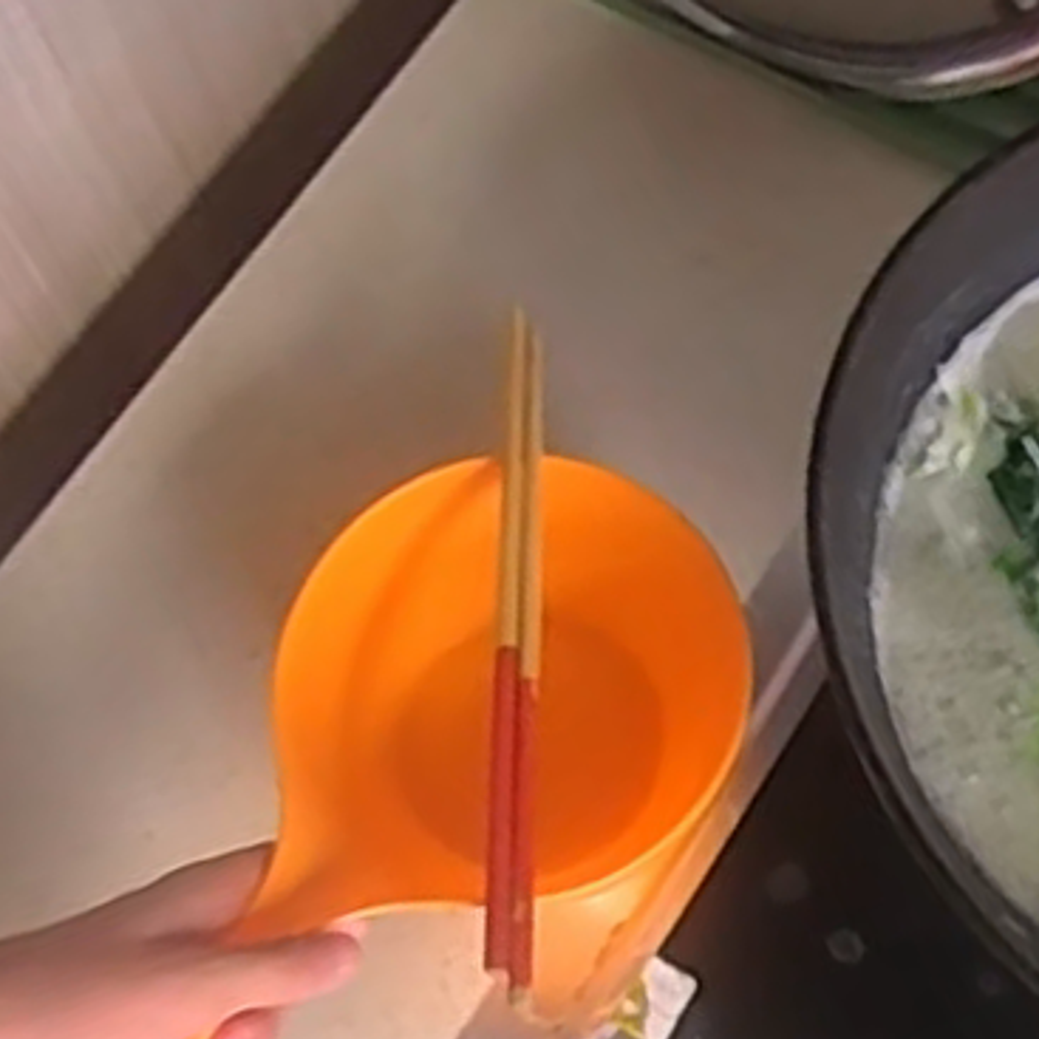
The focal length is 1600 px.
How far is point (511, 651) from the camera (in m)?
0.526
